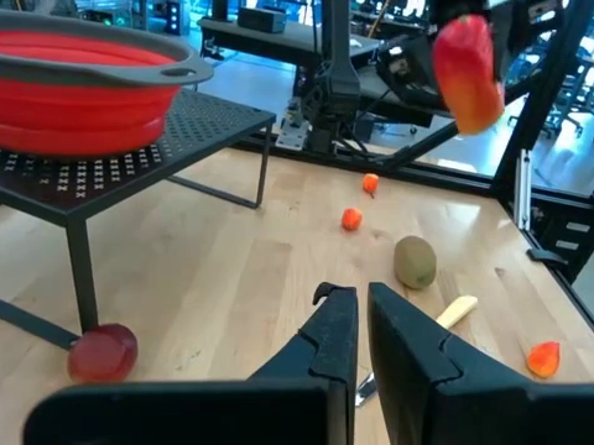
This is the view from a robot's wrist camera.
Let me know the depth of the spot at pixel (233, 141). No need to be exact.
44 centimeters

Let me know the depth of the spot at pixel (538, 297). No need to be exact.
50 centimeters

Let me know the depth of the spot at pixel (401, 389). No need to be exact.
7 centimeters

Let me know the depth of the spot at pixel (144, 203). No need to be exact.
55 centimeters

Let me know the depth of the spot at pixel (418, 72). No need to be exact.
43 centimeters

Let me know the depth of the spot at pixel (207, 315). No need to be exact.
39 centimeters

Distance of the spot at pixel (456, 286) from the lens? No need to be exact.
49 centimeters

